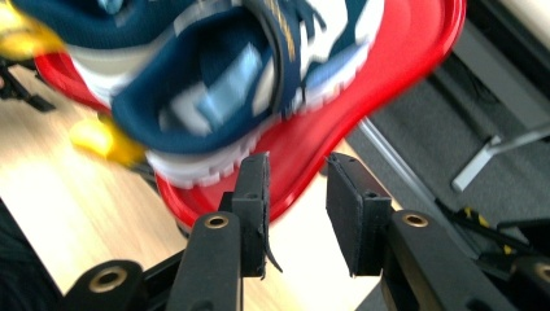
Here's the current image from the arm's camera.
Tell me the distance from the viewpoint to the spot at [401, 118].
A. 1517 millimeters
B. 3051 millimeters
A.
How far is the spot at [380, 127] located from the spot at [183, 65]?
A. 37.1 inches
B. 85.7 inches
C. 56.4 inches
C.
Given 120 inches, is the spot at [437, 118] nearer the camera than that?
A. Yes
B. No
A.
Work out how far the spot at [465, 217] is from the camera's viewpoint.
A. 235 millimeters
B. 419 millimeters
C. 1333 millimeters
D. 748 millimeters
C.
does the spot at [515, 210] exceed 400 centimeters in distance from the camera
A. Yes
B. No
B.
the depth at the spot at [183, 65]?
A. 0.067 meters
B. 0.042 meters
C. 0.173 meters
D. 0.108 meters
C.
